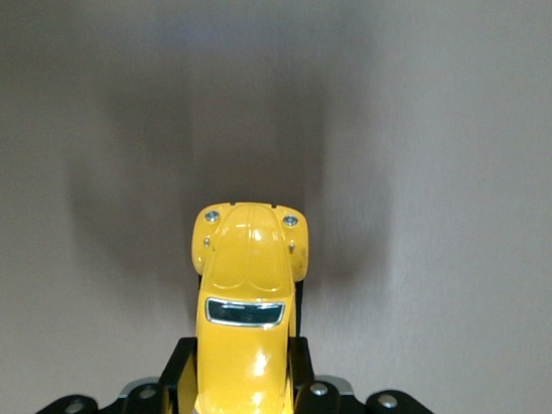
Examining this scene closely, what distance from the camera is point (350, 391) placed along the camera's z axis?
127 millimetres

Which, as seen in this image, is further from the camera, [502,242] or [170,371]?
[502,242]

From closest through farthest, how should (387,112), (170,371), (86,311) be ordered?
(170,371) < (387,112) < (86,311)

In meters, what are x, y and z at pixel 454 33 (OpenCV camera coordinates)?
(0.066, -0.064, 0.145)

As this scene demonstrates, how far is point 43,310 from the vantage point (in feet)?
0.566

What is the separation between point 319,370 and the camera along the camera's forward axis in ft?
0.559

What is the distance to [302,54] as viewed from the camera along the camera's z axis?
0.489ft

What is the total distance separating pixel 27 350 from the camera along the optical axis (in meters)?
0.176

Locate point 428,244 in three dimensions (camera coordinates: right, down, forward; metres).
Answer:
(0.062, 0.015, 0.158)

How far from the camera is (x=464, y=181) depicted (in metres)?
0.154

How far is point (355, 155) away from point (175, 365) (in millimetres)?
102

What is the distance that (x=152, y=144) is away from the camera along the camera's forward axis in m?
0.158

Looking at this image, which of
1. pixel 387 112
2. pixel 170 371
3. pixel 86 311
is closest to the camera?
pixel 170 371

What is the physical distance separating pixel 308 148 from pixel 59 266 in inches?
4.70

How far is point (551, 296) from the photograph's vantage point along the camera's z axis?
15.9 centimetres

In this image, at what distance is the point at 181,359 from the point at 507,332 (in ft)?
0.436

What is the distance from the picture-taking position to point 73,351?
175 millimetres

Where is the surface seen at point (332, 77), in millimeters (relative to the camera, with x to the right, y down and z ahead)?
(22, -50, 150)

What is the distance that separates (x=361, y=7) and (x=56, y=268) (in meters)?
0.165

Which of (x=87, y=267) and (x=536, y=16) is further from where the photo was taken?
(x=87, y=267)

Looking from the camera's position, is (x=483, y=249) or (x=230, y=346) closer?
(x=230, y=346)

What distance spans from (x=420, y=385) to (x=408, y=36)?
0.471 ft
